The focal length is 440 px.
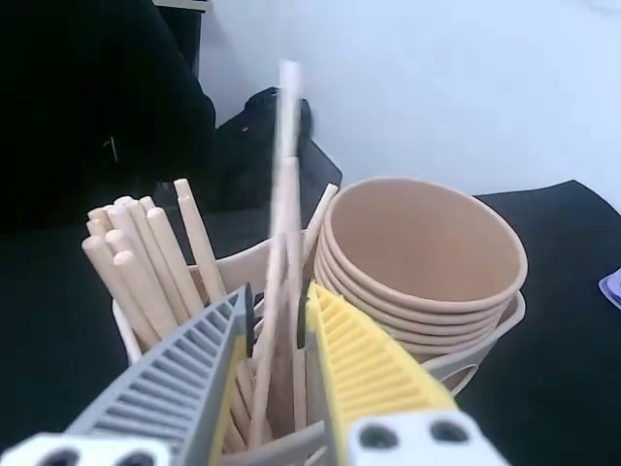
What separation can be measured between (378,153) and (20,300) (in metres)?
0.95

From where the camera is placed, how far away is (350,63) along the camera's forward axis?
1215 mm

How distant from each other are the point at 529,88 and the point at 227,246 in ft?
2.07

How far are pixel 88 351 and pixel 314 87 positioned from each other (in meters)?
1.21

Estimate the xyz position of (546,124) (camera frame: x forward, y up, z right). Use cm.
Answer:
(74.3, 17.1, 41.4)

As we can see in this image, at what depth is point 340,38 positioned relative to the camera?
48.88 inches

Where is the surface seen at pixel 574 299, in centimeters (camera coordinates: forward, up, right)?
(45.4, -7.4, 28.2)

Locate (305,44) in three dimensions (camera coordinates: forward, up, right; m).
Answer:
(1.389, 0.572, 0.017)

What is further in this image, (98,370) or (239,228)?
(239,228)

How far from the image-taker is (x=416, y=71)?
1003mm

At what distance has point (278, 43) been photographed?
59.25 inches

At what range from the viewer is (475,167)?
0.88 m

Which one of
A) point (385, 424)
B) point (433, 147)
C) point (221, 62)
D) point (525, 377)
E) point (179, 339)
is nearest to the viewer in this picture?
point (385, 424)

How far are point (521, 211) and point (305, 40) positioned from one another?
1.03 m

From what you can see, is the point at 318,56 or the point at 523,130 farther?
the point at 318,56

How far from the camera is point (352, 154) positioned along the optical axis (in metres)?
1.26

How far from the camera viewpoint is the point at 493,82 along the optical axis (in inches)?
32.54

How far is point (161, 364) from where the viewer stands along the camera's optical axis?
92 millimetres

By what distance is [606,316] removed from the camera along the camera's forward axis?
0.44 meters

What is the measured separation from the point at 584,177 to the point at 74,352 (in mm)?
736

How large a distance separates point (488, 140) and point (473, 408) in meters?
0.64

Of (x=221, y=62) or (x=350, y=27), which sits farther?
(x=221, y=62)

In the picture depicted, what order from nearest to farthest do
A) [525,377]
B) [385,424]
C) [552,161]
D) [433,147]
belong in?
1. [385,424]
2. [525,377]
3. [552,161]
4. [433,147]
